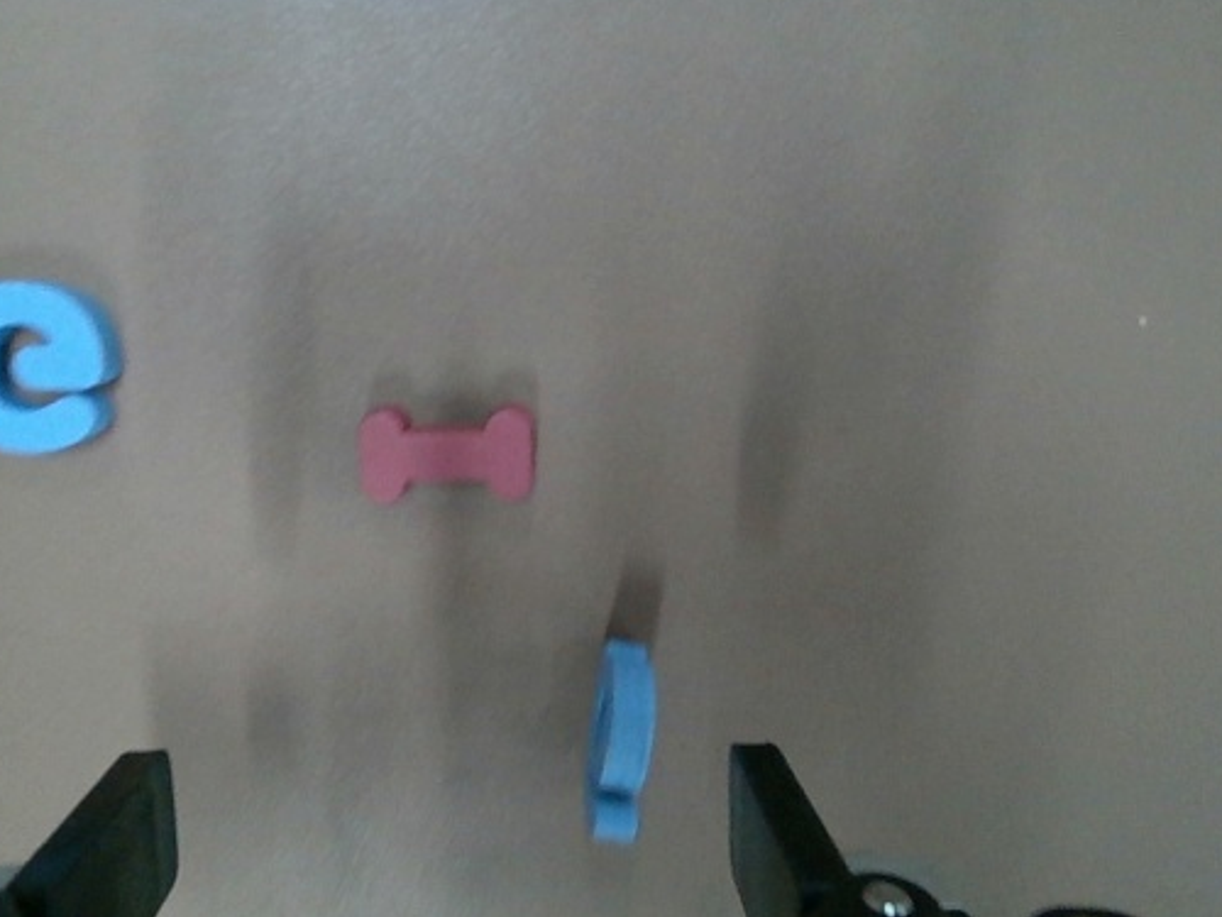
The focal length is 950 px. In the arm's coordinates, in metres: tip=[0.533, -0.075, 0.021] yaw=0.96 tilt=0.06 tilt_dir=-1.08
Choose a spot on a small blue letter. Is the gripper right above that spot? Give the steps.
Small blue letter: pixel (619, 742)
Going straight down, the gripper lands at: (464, 691)
Error right in the image: about 0.029 m
Error up in the image: about 0.000 m
Image right, in the arm's axes = (cos(yaw), sin(yaw)) = (cos(0.96), sin(0.96)) = (0.574, 0.819)
Image up, in the arm's axes = (-sin(yaw), cos(yaw)) = (-0.819, 0.574)
Move = error right * image right + error up * image up = 0.029 * (0.574, 0.819) + 0.000 * (-0.819, 0.574) = (0.017, 0.024) m
Target = tip + move = (0.533, -0.075) + (0.017, 0.024) = (0.550, -0.051) m
Length of the move = sqrt(0.017^2 + 0.024^2) = 0.029 m
Lined up (within 0.02 m)? 0.029 >= 0.02, so no
